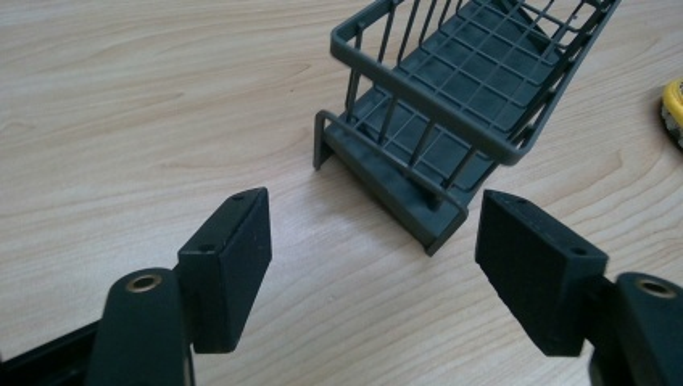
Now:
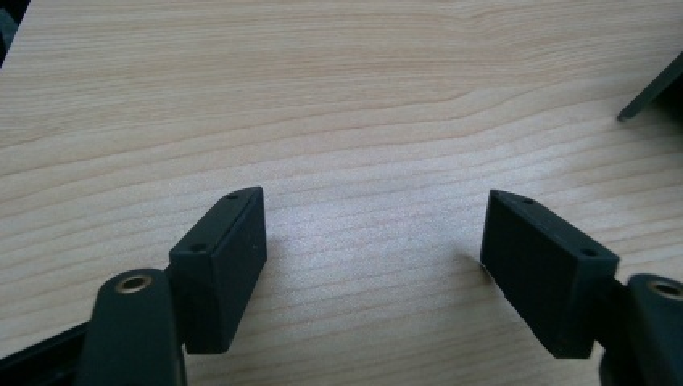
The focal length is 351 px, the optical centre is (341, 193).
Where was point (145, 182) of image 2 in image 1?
out of view
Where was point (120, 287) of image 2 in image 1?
on the gripper
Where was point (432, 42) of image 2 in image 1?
hidden
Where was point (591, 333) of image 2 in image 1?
on the gripper
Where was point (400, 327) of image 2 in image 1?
out of view
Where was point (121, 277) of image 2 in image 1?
on the gripper
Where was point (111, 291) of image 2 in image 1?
on the gripper
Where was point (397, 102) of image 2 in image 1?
hidden
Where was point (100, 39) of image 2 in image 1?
out of view
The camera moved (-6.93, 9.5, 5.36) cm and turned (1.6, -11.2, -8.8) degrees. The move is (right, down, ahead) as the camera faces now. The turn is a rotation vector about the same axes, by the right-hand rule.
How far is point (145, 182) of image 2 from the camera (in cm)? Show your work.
Match in image 1: out of view, so can't triangulate
Depth by eye: about 12.2 cm
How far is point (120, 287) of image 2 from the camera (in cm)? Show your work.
Match in image 1: it moves with the camera, so can't triangulate
Depth by eye: about 6.1 cm
